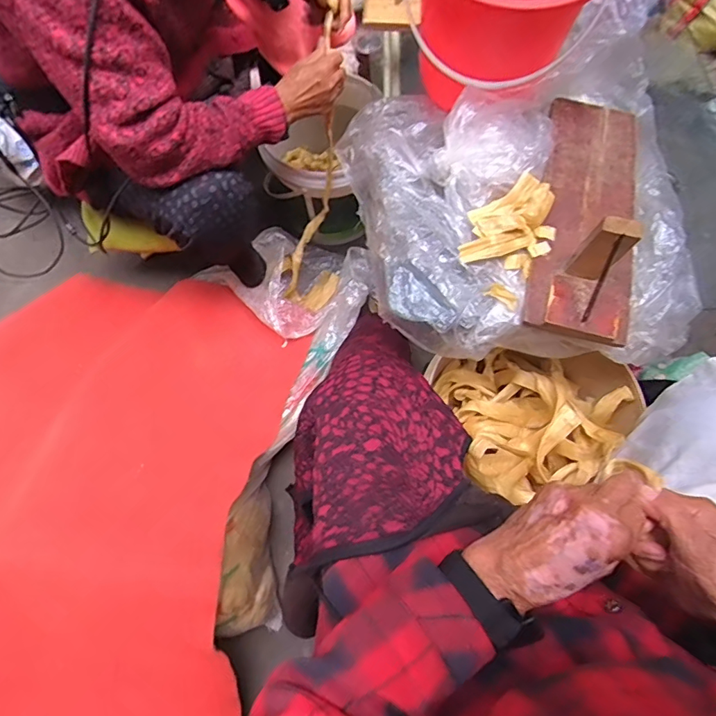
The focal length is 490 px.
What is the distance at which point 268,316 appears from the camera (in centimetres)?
93.8

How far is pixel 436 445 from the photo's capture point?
20.57 inches

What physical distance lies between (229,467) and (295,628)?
27.7 cm

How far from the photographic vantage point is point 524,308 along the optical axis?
57.5 centimetres

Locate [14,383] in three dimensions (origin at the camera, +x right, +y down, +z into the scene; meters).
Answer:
(-0.700, 0.052, 0.995)

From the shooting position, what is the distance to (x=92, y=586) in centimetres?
74.0

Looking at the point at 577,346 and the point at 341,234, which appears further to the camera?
the point at 341,234

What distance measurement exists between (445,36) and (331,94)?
0.196m

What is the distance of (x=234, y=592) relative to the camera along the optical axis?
0.779m

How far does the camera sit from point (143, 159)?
2.070 ft

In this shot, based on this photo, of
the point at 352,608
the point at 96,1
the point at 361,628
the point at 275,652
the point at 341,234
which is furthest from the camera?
the point at 341,234

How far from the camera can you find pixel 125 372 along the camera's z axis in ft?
3.199

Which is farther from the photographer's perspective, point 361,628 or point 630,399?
point 630,399

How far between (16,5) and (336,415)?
584 millimetres

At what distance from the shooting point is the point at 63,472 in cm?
79.4

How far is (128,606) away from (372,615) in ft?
1.853

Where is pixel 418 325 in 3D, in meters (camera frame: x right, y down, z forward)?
(0.071, -0.038, 0.582)

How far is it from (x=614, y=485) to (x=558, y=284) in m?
0.282

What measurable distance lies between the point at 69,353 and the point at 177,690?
66.5 centimetres

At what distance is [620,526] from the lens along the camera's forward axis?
32.4cm

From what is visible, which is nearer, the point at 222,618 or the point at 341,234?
the point at 222,618

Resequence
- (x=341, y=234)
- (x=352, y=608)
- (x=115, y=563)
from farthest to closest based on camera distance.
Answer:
(x=341, y=234) → (x=115, y=563) → (x=352, y=608)

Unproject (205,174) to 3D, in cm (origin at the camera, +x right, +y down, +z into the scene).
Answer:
(-21.2, -25.5, 67.9)
